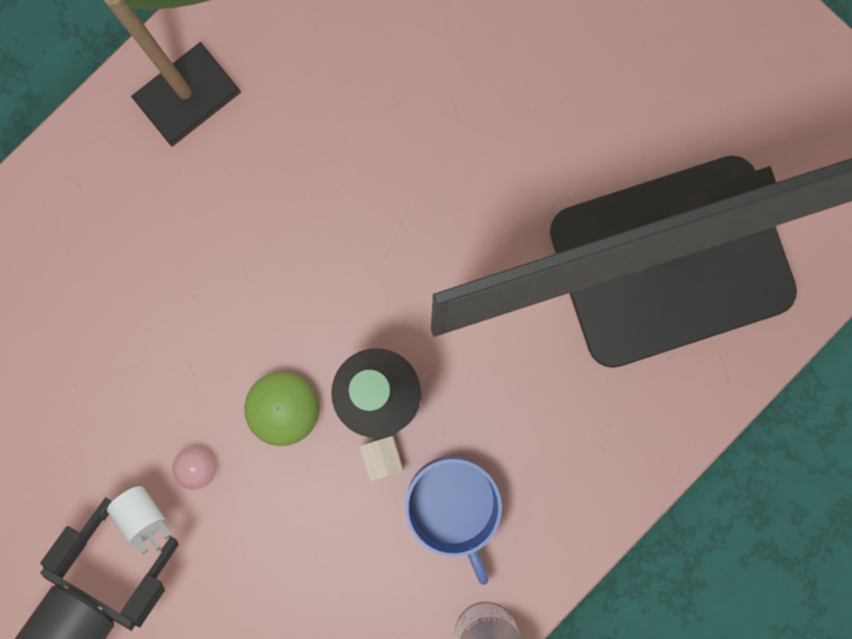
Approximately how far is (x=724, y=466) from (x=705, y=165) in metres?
1.004

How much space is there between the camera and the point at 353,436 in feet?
3.736

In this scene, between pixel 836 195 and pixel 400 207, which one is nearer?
pixel 836 195

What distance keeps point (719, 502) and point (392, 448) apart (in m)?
1.106

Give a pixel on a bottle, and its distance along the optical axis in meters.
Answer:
(376,393), 0.842 meters

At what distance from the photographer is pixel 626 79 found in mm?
1169

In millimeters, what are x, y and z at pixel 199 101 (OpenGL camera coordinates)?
(-230, 221, -1152)

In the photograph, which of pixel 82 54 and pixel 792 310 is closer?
pixel 792 310

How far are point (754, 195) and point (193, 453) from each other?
0.606 meters

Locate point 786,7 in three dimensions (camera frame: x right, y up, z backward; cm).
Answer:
(37.4, 32.4, -117.5)

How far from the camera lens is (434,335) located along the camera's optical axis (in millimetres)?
1034

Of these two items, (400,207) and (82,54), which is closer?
(400,207)

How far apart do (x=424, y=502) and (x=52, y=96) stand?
131.6cm

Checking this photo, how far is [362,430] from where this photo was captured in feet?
3.095

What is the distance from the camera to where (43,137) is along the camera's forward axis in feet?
3.818

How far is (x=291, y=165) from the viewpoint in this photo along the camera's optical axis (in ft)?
3.810

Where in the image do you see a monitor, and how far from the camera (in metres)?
(672, 287), 1.141 metres

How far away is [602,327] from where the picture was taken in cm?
113.8

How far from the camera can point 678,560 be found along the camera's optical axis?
2015 mm
